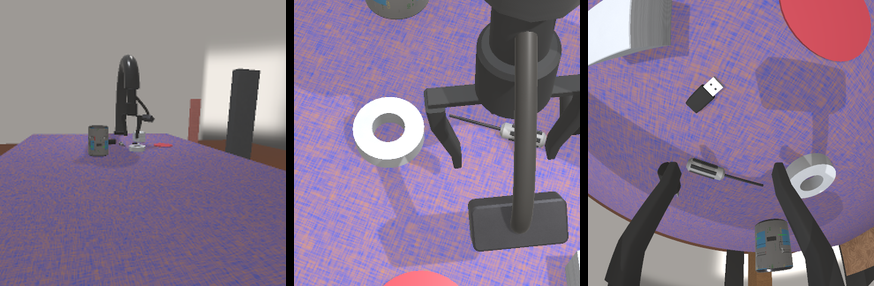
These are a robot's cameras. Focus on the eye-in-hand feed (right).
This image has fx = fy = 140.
**Question:** What depth would a depth sensor at the camera report for the can near x=773, y=246 in inches? Digits only.
**Answer:** 8.1

**Question:** Am I right that point x=595, y=77 is closer to the camera than the block near x=630, y=36, or not?
**Answer:** No

**Question:** Range to the USB stick near x=704, y=95 in inches? Digits only.
**Answer:** 4.4

**Question:** I'd like to know the distance between the USB stick near x=704, y=95 and the can near x=773, y=246. Report lengths in inches. Digits only.
**Answer:** 10.5

